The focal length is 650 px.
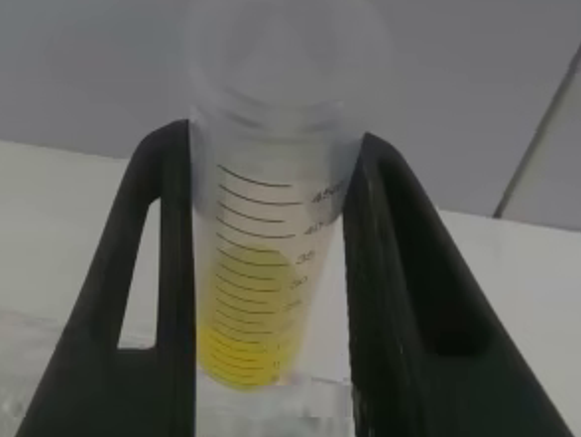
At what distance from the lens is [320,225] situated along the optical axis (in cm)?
12.2

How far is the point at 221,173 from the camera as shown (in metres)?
0.110

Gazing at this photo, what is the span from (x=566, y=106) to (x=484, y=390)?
1.120 feet

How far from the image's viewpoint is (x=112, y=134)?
1.434 feet

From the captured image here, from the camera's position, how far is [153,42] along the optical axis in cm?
37.5

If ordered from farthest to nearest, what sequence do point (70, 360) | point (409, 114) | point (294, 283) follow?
point (409, 114)
point (294, 283)
point (70, 360)

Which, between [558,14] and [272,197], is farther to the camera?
[558,14]

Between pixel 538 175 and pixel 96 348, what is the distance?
39.2cm

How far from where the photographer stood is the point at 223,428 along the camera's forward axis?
0.331 m

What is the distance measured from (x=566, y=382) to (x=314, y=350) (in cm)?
14.0

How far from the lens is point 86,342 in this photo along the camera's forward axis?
0.260 ft

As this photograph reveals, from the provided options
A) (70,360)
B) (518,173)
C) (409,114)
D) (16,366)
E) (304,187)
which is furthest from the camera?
(518,173)

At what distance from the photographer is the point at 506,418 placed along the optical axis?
0.246 ft

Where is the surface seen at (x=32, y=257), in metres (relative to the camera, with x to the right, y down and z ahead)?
(-0.164, 0.025, 0.395)

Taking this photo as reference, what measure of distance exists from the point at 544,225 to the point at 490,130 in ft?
0.311

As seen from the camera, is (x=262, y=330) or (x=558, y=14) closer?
(x=262, y=330)

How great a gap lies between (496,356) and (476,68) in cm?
31.2

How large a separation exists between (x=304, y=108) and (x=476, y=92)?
0.305 m

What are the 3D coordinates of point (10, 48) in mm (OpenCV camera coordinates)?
(-179, -109, 389)

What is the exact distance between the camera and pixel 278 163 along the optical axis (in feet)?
0.347

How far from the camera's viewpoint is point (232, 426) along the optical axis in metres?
0.333

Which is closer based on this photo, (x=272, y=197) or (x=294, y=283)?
(x=272, y=197)

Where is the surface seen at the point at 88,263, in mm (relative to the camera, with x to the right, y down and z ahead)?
(-128, 28, 398)
